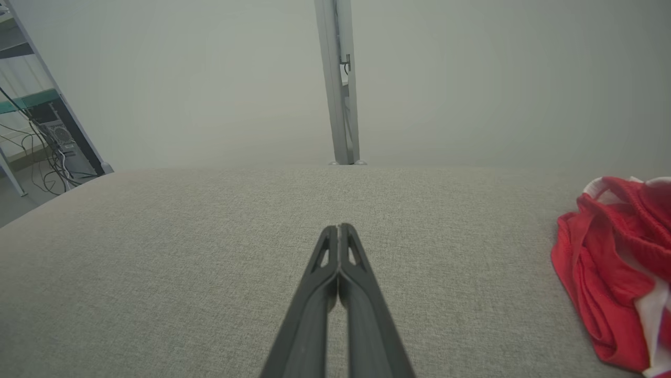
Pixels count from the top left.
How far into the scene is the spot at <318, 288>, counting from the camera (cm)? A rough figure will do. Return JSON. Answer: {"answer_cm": 8}
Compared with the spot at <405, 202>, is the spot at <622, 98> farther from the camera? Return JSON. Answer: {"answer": true}
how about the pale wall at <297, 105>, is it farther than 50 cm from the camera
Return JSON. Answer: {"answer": true}
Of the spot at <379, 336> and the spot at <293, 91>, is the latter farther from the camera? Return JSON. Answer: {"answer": true}
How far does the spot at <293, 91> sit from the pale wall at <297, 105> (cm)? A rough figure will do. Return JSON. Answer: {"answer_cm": 3}
